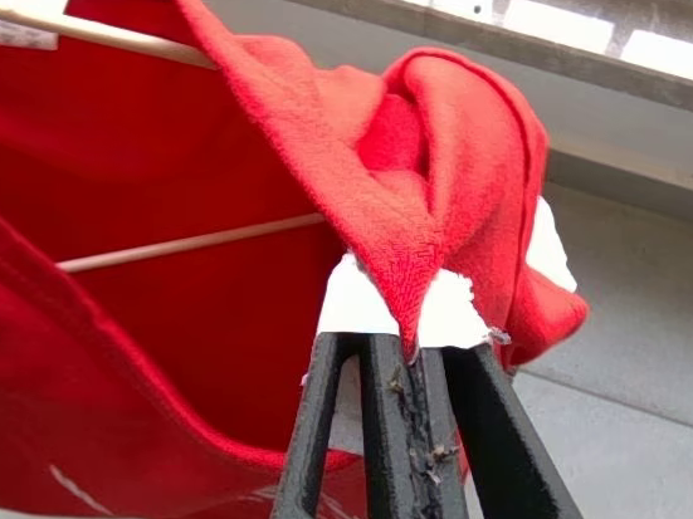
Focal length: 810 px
Relative to the camera, the spot at pixel (610, 287) sits at a depth of thirty-nine inches.
Relative to the camera, the spot at pixel (615, 97) sits at a depth of thirty-two inches.
Relative to the camera, the spot at pixel (593, 45) sits at a depth of thirty inches.
Relative to the camera, the spot at pixel (684, 358) sits at a depth of thirty-seven inches.
Relative to the camera, the spot at pixel (566, 197) sits at a depth of forty inches.
Relative to the camera, the spot at pixel (316, 0) sits at a depth of thirty-three inches.
The estimated depth of the spot at pixel (575, 425) from the camera is thirty-six inches.
Taking depth into account, the spot at pixel (593, 45) and the spot at pixel (684, 358) are fifteen inches apart.
